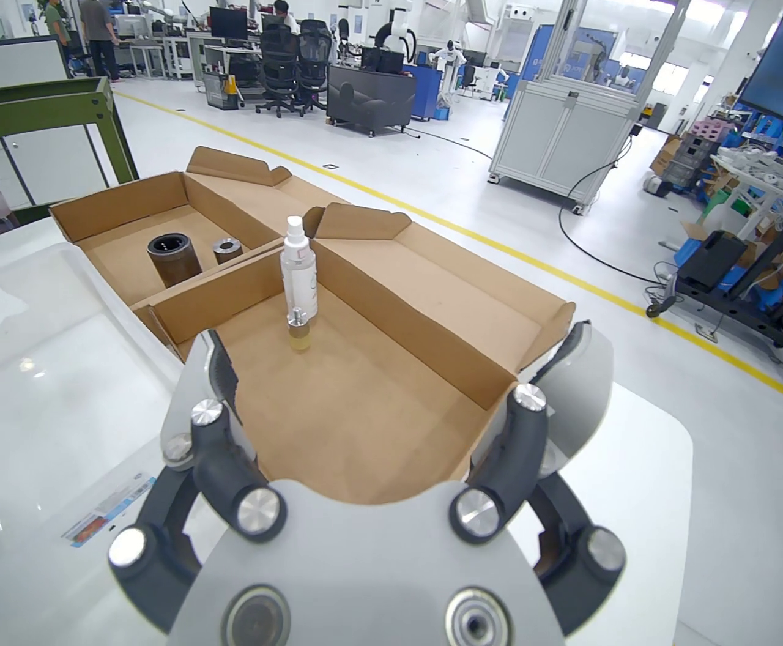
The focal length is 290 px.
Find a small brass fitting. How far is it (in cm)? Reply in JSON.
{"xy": [300, 336], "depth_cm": 34.8}
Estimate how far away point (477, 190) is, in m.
2.543
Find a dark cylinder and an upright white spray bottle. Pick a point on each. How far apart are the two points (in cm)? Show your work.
Dark cylinder: at (173, 260), depth ~ 36.5 cm
Upright white spray bottle: at (298, 268), depth ~ 33.3 cm
Offset across the image ~ 17.0 cm
Depth offset = 36.5 - 33.3 = 3.2 cm
Straight-line distance = sqrt(offset across the image**2 + depth offset**2) = sqrt(17.0**2 + 3.2**2) = 17.3 cm
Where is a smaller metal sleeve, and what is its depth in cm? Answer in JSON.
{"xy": [227, 250], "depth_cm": 40.6}
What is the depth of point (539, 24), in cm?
486.2
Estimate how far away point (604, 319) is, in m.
1.417
